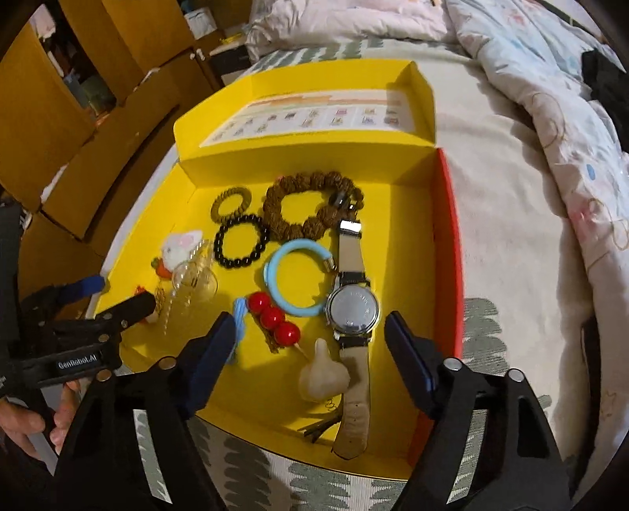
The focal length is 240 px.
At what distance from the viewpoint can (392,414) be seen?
0.134 metres

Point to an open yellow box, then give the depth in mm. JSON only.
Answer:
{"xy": [409, 220], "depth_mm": 214}

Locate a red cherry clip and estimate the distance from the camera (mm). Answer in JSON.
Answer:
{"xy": [273, 318], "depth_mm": 174}

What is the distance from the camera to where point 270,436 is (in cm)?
12.8

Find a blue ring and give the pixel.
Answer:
[293,281]

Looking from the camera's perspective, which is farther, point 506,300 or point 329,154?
point 329,154

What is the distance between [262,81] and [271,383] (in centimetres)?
50.9

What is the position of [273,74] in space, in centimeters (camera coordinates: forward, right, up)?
(38.5, -7.2, 35.3)

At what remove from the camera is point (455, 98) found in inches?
11.87

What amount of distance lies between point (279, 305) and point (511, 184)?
0.287m

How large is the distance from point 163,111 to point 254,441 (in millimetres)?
1220

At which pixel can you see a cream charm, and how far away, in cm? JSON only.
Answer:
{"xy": [324, 375], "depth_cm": 13.2}

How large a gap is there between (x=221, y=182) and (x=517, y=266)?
361 millimetres

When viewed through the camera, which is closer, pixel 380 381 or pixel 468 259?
pixel 380 381

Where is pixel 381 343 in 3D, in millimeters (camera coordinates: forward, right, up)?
(163, 51, -66)

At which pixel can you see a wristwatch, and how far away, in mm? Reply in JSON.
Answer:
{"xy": [354, 310], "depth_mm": 168}

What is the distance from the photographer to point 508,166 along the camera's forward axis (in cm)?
21.5

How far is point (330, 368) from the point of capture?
0.447 feet

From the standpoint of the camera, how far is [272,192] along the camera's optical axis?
0.249 m

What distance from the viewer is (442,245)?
16.7 centimetres

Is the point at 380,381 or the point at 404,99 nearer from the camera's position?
the point at 380,381

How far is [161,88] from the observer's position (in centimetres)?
76.0
